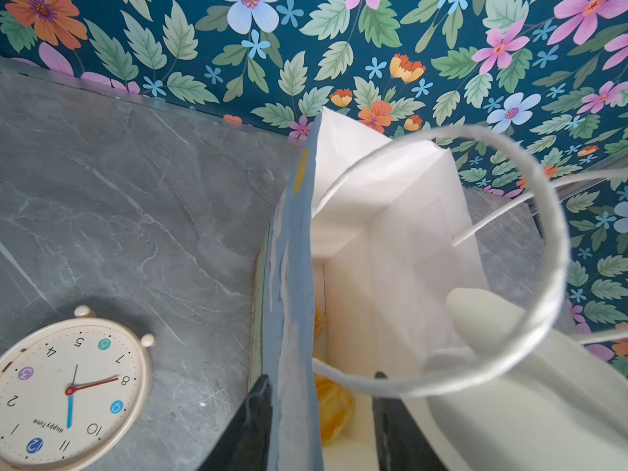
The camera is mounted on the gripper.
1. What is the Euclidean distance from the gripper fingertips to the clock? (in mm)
Something like 297 millimetres.
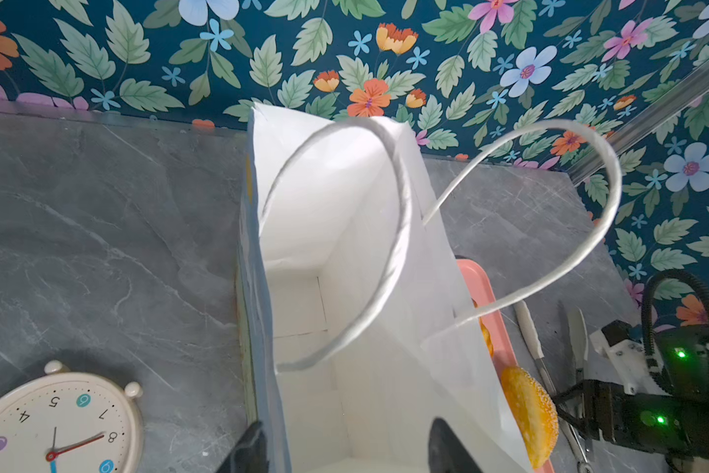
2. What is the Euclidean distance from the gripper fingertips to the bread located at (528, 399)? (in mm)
Something like 418 millimetres.
